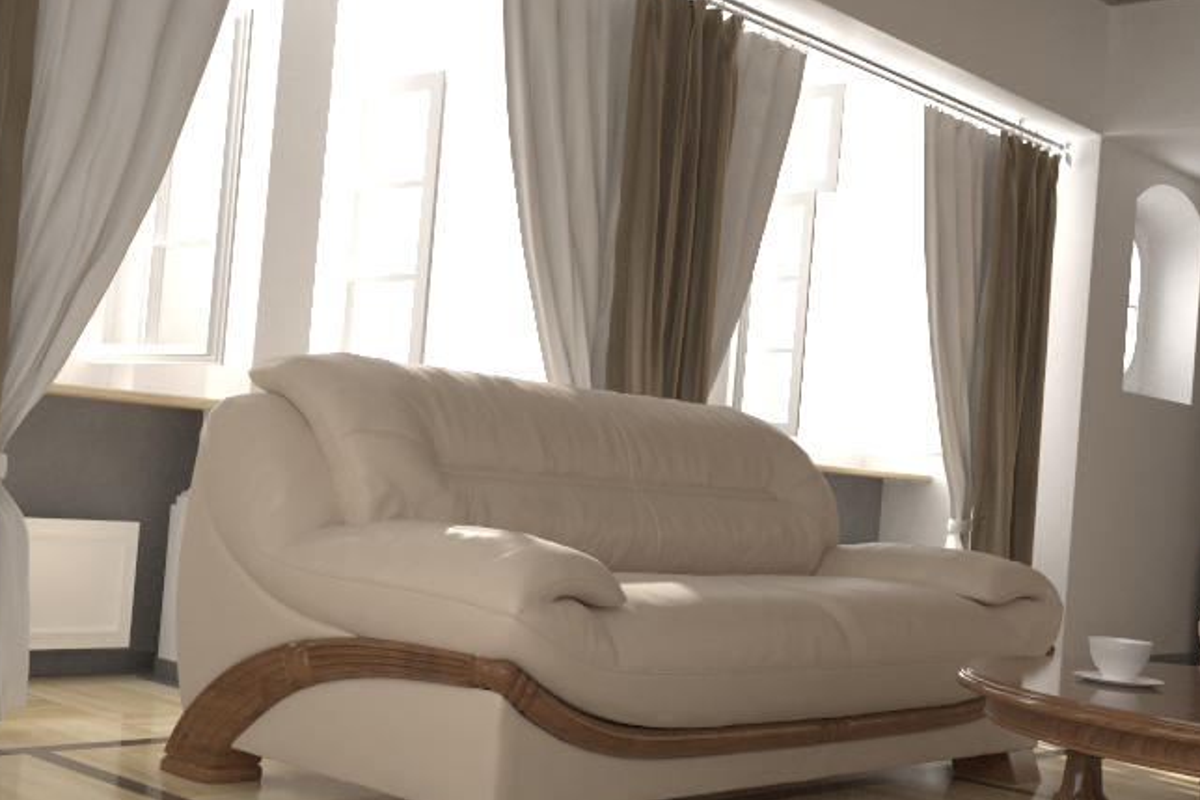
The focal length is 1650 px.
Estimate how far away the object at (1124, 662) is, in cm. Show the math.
Opposite edges: (1089, 647), (1152, 647)
Physical size ≈ 11.1 cm
Size in the image = 1152 - 1089 = 63 px
Depth = focal length × physical size / size in the image = 1650 × 11.1 / 63 = 290.7 cm
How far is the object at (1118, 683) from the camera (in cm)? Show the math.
Opposite edges: (1074, 675), (1162, 685)
Physical size ≈ 15.5 cm
Size in the image = √((1162 - 1074)² + (685 - 675)²) = 89 px
Depth = focal length × physical size / size in the image = 1650 × 15.5 / 89 = 287.4 cm
